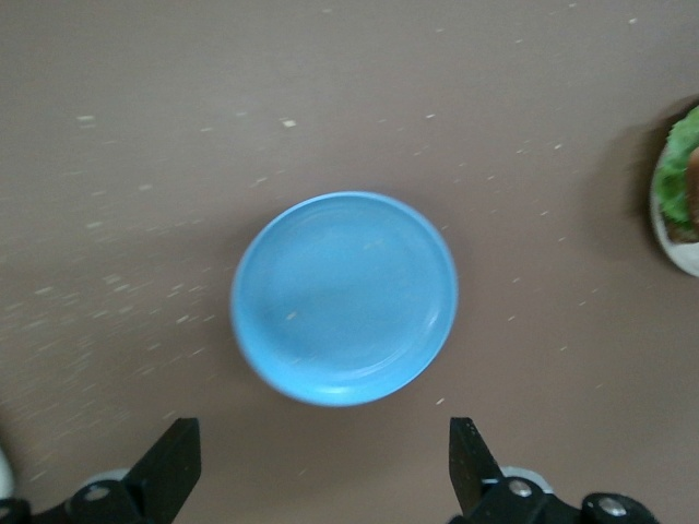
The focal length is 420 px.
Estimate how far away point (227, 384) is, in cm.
39.8
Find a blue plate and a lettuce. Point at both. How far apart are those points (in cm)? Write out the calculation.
Blue plate: pixel (343, 297), depth ≈ 39.0 cm
Lettuce: pixel (683, 141), depth ≈ 37.3 cm
Gap in the image plane ≈ 33.3 cm
Depth gap = 39.0 - 37.3 = 1.7 cm
Total distance = √(gap in the image plane² + depth gap²) = √(33.3² + 1.7²) = 33.3 cm
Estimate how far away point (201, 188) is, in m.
0.351
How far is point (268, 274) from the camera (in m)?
0.369
